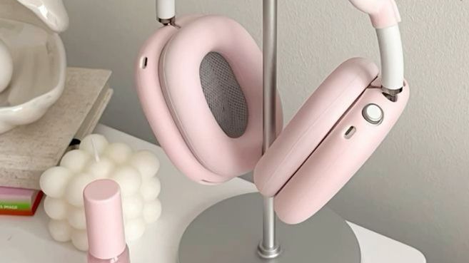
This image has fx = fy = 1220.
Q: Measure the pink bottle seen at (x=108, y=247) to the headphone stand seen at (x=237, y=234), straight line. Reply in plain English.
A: Roughly 0.109 m in a straight line.
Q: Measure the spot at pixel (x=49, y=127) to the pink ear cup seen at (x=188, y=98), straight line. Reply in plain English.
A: Roughly 0.200 m in a straight line.
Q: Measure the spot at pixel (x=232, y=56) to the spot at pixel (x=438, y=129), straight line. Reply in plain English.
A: Roughly 0.198 m in a straight line.
